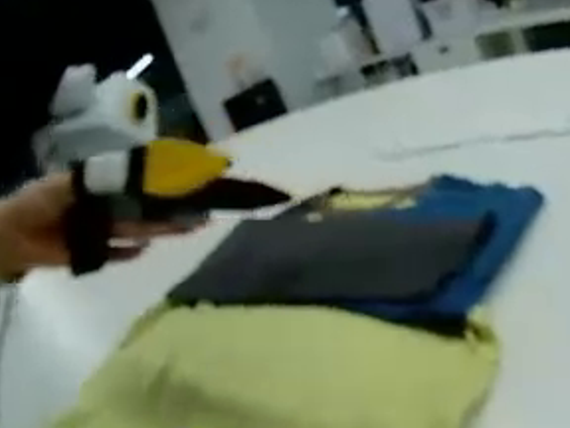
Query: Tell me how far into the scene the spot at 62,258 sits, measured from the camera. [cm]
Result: The camera is 27.9cm from the spot at 62,258.
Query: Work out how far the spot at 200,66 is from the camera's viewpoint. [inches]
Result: It's 122.7in away.
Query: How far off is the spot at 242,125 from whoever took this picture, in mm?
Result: 2917mm from the camera.
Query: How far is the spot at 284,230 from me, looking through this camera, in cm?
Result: It's 43.6cm away.
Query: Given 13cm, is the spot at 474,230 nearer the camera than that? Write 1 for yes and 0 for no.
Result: 0
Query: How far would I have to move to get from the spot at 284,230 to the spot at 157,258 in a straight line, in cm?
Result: About 26.8cm.
